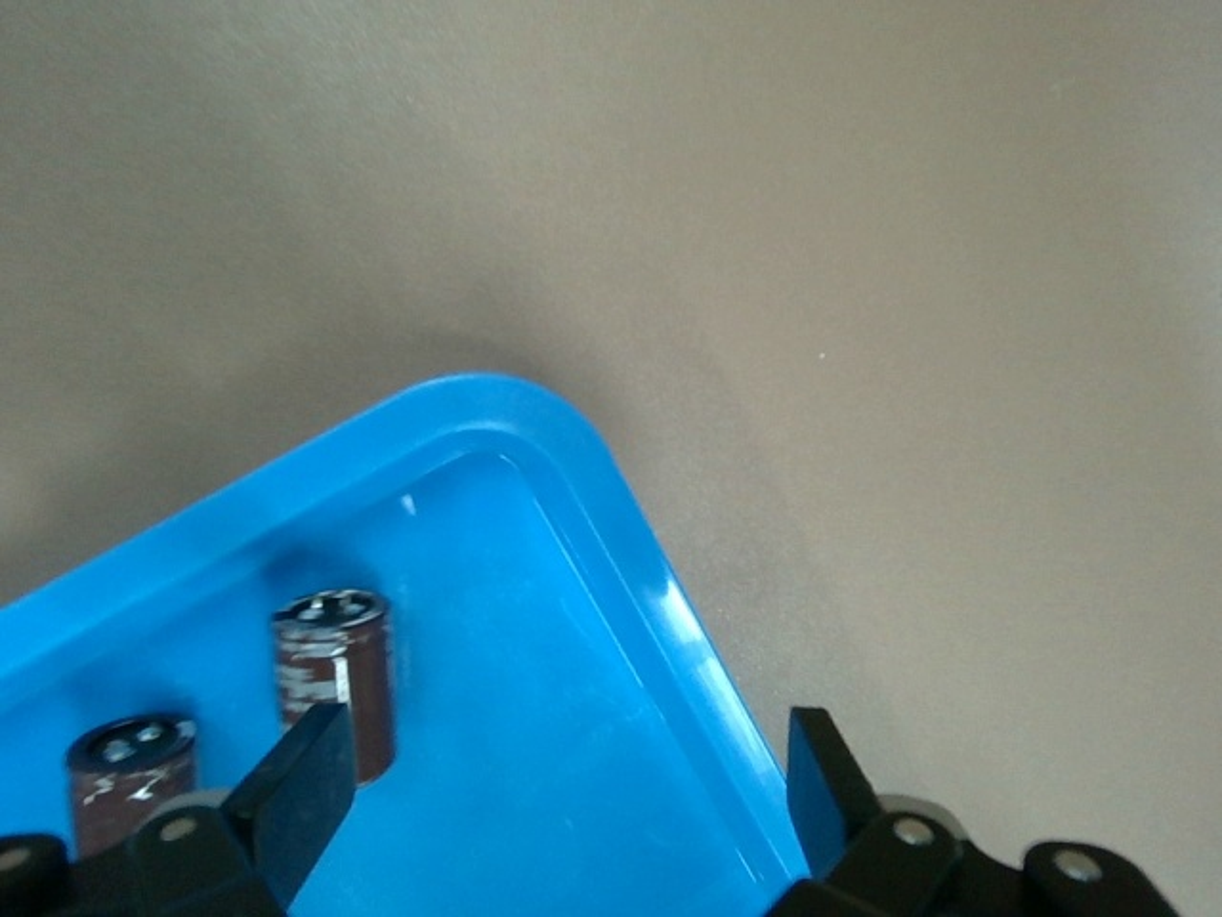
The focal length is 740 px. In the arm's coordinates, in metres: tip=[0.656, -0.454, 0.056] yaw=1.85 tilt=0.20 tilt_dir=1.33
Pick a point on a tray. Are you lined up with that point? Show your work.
Tray: at (575, 478)
Spot straight below the gripper: (548, 639)
Offset right in the picture ≈ 0.005 m
Offset up in the picture ≈ 0.055 m
Picture right, in the arm's axes = (cos(yaw), sin(yaw)) = (cos(1.85), sin(1.85)) = (-0.276, 0.961)
Picture up, in the arm's axes = (-sin(yaw), cos(yaw)) = (-0.961, -0.276)
Move = offset right × picture right + offset up × picture up = 0.005 × (-0.276, 0.961) + 0.055 × (-0.961, -0.276) = (-0.054, -0.010) m
New position = tip + move = (0.656, -0.454) + (-0.054, -0.010) = (0.602, -0.464) m
Distance to move = √((-0.054)² + (-0.010)²) = 0.055 m
Lined up (within 0.02 m)? 0.055 ≥ 0.02, so no
